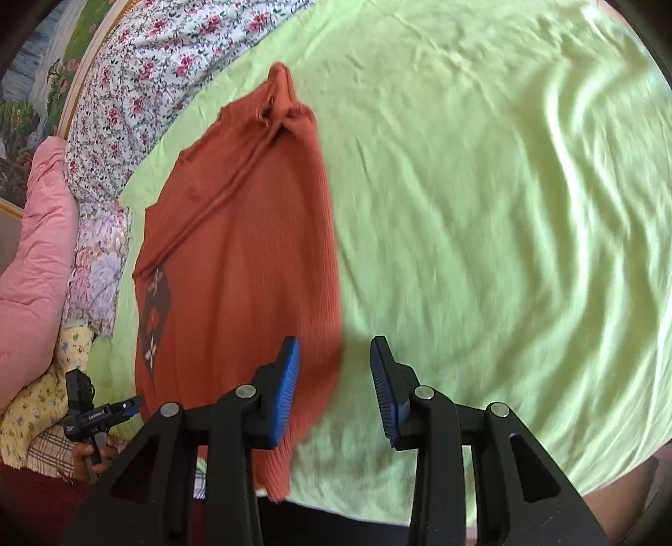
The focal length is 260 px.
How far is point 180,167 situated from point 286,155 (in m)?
0.378

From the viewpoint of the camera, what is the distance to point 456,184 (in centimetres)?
12.2

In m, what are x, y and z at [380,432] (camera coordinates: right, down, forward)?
(0.023, 0.079, 0.113)

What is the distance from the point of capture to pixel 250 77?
369 mm

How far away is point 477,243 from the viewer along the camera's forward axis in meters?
0.109

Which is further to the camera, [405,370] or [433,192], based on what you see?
[433,192]

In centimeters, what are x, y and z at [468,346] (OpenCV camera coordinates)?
(5.9, 3.1, 10.1)

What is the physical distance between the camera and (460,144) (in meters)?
0.126

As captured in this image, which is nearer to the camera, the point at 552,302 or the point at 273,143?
the point at 552,302

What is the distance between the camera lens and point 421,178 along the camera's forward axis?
0.137 m

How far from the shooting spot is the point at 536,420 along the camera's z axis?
0.232 ft

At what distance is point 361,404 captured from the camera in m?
0.123

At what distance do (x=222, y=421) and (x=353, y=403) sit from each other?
0.080 m

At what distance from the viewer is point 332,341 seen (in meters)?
0.139

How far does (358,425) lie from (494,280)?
0.099m

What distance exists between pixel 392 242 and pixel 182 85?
1.902 feet

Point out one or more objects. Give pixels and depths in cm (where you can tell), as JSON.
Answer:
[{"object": "sweater", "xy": [244, 261], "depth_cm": 21.7}, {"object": "pink quilt", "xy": [38, 252]}]

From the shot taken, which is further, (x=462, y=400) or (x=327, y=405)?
(x=327, y=405)
